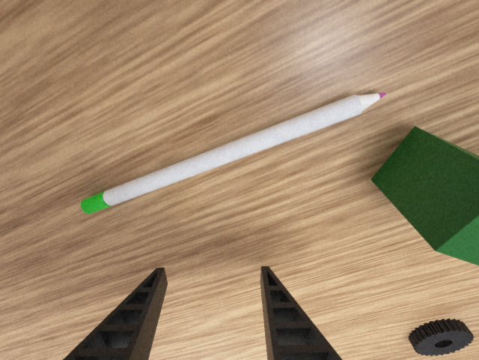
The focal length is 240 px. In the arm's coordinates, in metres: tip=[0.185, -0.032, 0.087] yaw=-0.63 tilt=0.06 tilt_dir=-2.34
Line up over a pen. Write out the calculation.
Pen: pixel (233, 151)
Where the gripper would land: (216, 244)
Offset right in the picture ≈ 0.010 m
Offset up in the picture ≈ 0.061 m
Picture right, in the arm's axes = (cos(yaw), sin(yaw)) = (cos(-0.63), sin(-0.63)) = (0.808, -0.589)
Picture up, in the arm's axes = (-sin(yaw), cos(yaw)) = (0.589, 0.808)
Move = offset right × picture right + offset up × picture up = 0.010 × (0.808, -0.589) + 0.061 × (0.589, 0.808) = (0.044, 0.043) m
Goal = tip + move = (0.185, -0.032) + (0.044, 0.043) = (0.229, 0.011) m
Distance to move = √(0.044² + 0.043²) = 0.062 m
Lined up before moving (within 0.02 m)? 0.062 ≥ 0.02, so no
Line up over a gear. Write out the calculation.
Gear: pixel (439, 332)
Where the gripper would land: (216, 244)
Offset right in the picture ≈ 0.160 m
Offset up in the picture ≈ -0.084 m
Picture right, in the arm's axes = (cos(yaw), sin(yaw)) = (cos(-0.63), sin(-0.63)) = (0.808, -0.589)
Picture up, in the arm's axes = (-sin(yaw), cos(yaw)) = (0.589, 0.808)
Move = offset right × picture right + offset up × picture up = 0.160 × (0.808, -0.589) + (-0.084) × (0.589, 0.808) = (0.080, -0.162) m
Goal = tip + move = (0.185, -0.032) + (0.080, -0.162) = (0.265, -0.194) m
Distance to move = √(0.080² + (-0.162)²) = 0.181 m
Lined up before moving (within 0.02 m)? 0.181 ≥ 0.02, so no
